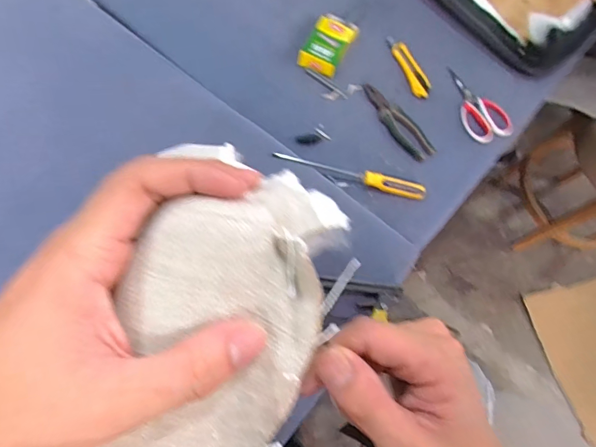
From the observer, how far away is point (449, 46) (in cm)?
94.9

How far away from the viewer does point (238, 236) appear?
0.163m

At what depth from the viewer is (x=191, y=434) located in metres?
0.164

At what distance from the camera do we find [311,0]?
3.143ft

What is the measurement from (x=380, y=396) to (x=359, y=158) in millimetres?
629

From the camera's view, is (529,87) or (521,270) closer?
(529,87)

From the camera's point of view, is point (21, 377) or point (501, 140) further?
point (501, 140)

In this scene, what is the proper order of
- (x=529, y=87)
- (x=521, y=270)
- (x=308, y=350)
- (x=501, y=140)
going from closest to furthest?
(x=308, y=350) < (x=501, y=140) < (x=529, y=87) < (x=521, y=270)

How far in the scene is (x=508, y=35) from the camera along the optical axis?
3.063 ft

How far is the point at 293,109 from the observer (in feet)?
2.614

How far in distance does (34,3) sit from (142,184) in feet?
3.238

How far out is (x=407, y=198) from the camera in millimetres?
739

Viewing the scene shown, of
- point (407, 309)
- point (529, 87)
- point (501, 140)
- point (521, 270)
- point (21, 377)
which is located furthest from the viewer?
point (521, 270)

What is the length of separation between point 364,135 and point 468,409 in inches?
26.11

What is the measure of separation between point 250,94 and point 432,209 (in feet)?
1.370

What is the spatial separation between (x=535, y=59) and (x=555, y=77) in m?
0.181

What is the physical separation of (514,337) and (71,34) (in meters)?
1.598

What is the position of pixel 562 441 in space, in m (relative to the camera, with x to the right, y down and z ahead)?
(0.532, 0.439, 0.798)

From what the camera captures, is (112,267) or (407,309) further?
(407,309)

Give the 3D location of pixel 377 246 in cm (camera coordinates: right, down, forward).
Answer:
(14.0, 4.1, 70.2)

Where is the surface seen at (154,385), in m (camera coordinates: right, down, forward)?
(-0.050, 0.056, 0.139)

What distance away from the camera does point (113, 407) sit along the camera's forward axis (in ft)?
0.440

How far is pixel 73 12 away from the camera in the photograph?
861 mm
